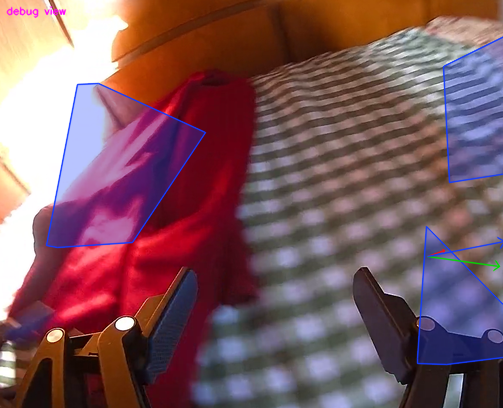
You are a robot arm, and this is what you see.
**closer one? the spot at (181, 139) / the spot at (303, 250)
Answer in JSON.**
{"answer": "spot at (303, 250)"}

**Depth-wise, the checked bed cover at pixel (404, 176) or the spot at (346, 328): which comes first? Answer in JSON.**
{"answer": "spot at (346, 328)"}

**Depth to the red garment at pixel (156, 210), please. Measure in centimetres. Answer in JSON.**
{"answer_cm": 23.4}

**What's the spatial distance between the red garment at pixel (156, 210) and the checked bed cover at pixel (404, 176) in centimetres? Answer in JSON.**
{"answer_cm": 23.6}

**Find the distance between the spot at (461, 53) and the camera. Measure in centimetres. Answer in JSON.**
{"answer_cm": 32.4}

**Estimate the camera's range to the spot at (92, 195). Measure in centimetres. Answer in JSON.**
{"answer_cm": 29.2}

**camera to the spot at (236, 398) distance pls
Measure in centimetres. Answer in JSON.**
{"answer_cm": 14.1}

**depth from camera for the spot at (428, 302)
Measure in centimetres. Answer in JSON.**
{"answer_cm": 14.4}

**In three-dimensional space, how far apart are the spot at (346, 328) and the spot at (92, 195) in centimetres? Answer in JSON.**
{"answer_cm": 31.4}

